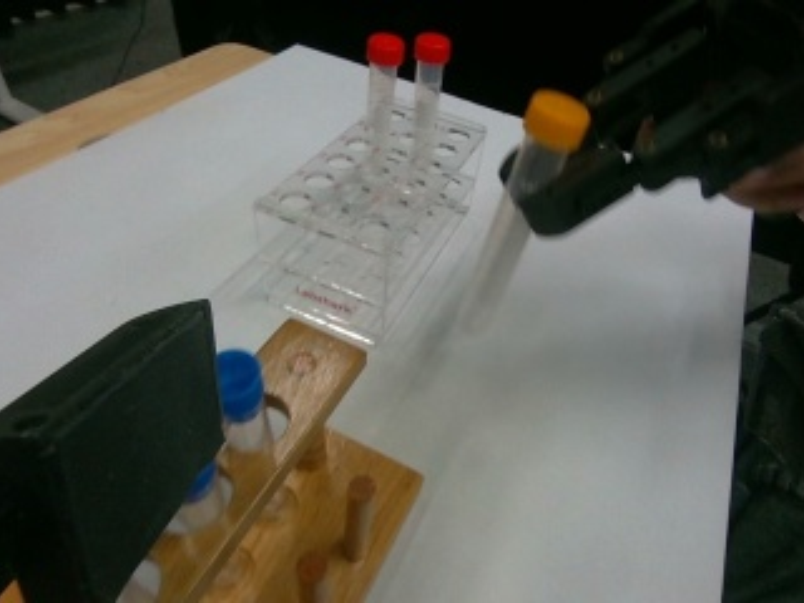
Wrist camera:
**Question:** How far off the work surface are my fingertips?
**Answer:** The tips are 16.4 cm up.

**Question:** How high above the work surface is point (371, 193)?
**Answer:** Its height is 6.9 cm.

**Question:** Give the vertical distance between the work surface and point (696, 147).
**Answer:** Its height is 16.6 cm.

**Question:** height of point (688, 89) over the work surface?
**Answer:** Its height is 16.8 cm.

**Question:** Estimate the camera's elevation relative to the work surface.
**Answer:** The camera is at 24.8 cm.

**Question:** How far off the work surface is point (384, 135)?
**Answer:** It's 7.1 cm up.

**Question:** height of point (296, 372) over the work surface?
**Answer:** Its height is 8.5 cm.

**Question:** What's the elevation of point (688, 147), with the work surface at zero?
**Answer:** It's 16.6 cm up.

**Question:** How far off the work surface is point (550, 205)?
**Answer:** Its height is 13.9 cm.

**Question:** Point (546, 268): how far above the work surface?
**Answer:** It's 0.0 cm up.

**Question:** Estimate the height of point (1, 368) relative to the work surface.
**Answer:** Its height is 0.0 cm.

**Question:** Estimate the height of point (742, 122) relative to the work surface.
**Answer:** It's 17.7 cm up.

